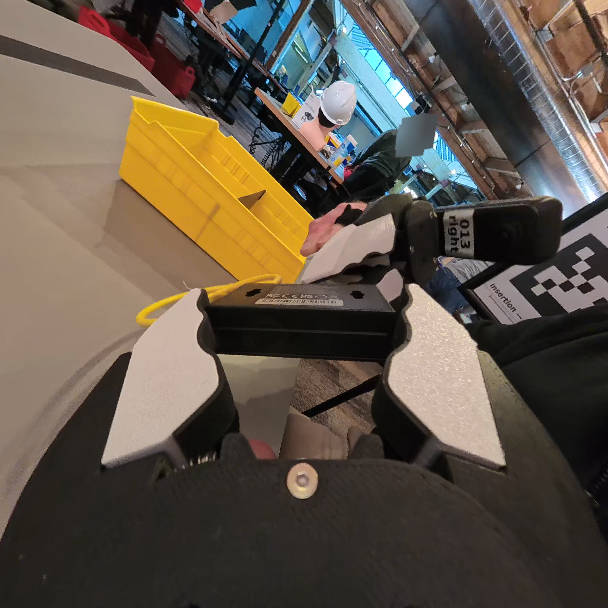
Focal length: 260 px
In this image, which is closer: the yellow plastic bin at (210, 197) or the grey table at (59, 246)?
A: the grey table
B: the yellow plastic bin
A

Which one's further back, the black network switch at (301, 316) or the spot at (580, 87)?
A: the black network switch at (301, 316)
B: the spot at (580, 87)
B

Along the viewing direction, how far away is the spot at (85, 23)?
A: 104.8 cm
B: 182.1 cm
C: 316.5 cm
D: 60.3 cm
B

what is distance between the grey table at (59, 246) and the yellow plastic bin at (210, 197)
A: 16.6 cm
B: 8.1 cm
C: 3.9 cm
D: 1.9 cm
A

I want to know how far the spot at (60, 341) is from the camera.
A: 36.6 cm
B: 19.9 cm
B

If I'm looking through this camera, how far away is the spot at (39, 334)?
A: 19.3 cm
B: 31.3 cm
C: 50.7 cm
A

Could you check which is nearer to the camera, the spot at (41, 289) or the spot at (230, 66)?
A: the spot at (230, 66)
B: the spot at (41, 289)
B

